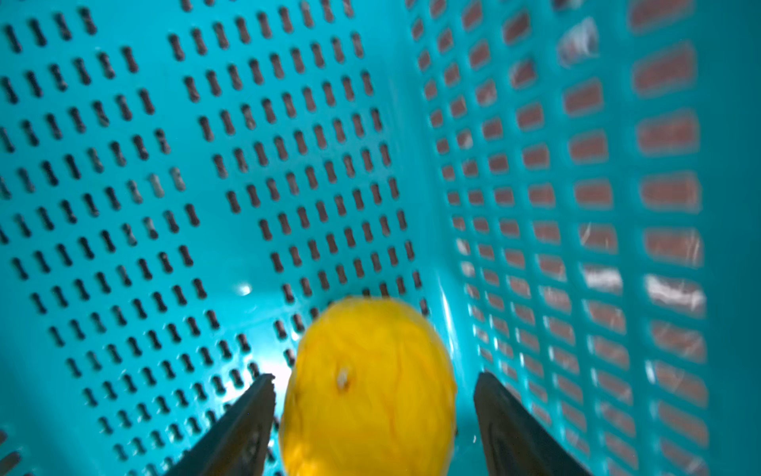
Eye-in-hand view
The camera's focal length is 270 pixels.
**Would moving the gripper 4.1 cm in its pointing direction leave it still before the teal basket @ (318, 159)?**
Yes.

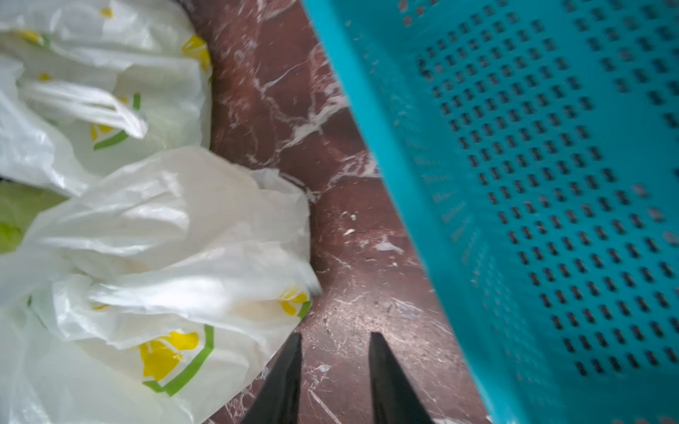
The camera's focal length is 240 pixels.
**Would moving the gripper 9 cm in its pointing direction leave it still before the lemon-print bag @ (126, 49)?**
Yes.

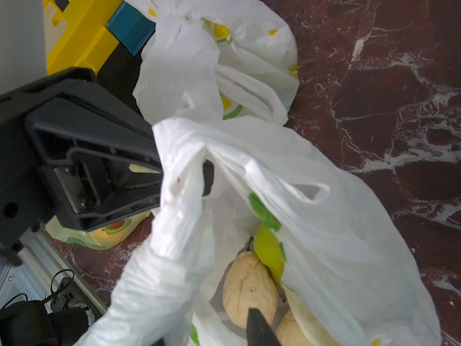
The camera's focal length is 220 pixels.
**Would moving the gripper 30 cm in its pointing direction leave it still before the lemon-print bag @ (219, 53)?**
No.

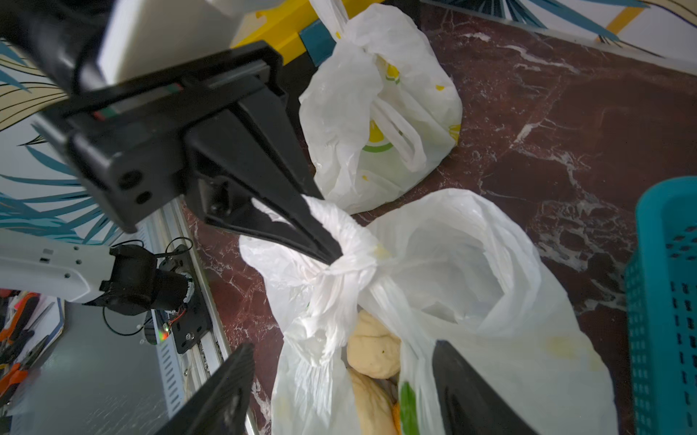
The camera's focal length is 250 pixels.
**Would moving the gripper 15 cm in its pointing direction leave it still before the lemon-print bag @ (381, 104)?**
Yes.

